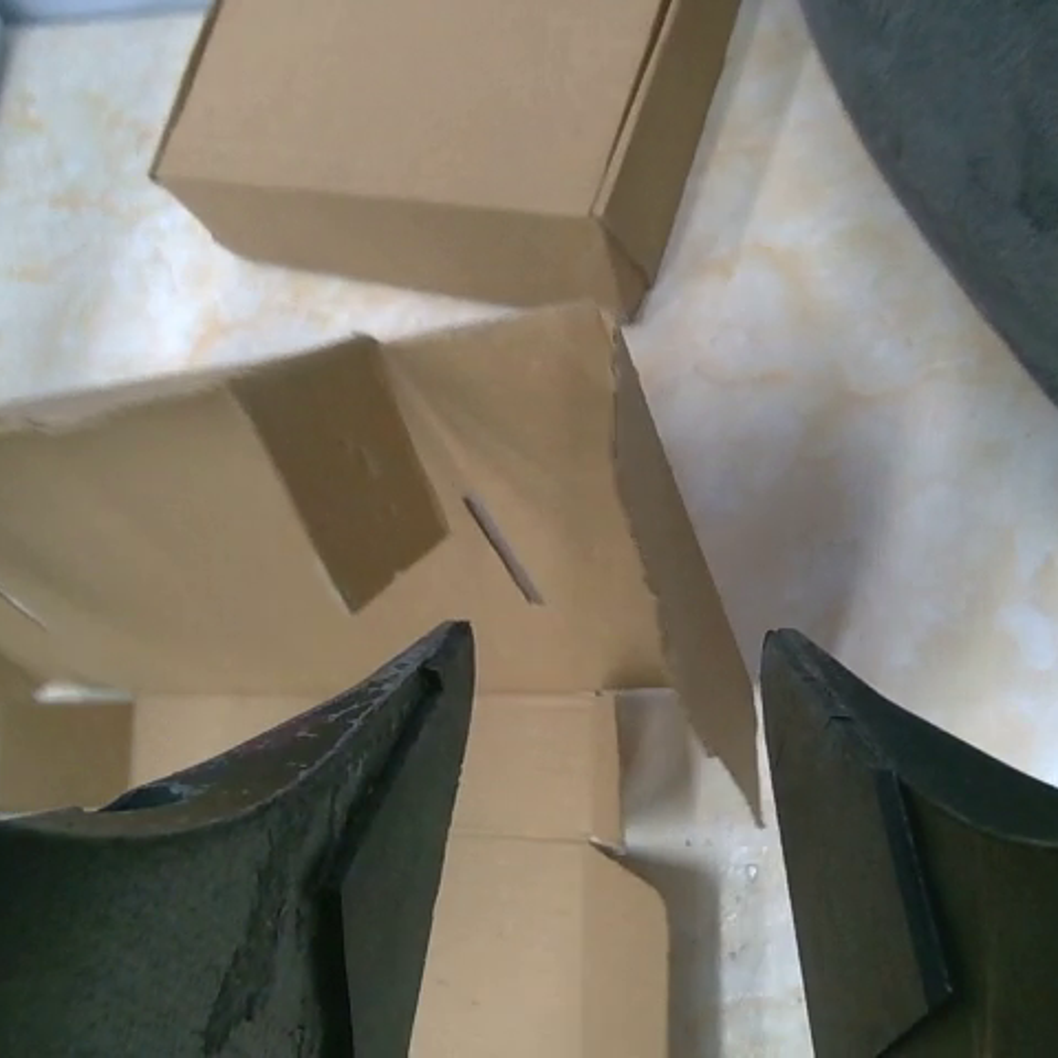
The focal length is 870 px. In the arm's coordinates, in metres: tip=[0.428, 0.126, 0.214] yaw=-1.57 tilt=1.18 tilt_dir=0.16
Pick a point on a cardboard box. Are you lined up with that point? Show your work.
Cardboard box: pixel (466, 148)
Going straight down, the gripper lands at: (792, 726)
Offset right in the picture ~ -0.114 m
Offset up in the picture ~ 0.233 m
Picture right, in the arm's axes = (cos(yaw), sin(yaw)) = (cos(-1.57), sin(-1.57)) = (0.001, -1.000)
Picture up, in the arm's axes = (-sin(yaw), cos(yaw)) = (1.000, 0.001)
Move = offset right * picture right + offset up * picture up = -0.114 * (0.001, -1.000) + 0.233 * (1.000, 0.001) = (0.233, 0.114) m
Target = tip + move = (0.428, 0.126) + (0.233, 0.114) = (0.661, 0.240) m
Distance to move = sqrt(0.233**2 + 0.114**2) = 0.259 m
Lined up (within 0.02 m)? 0.259 >= 0.02, so no
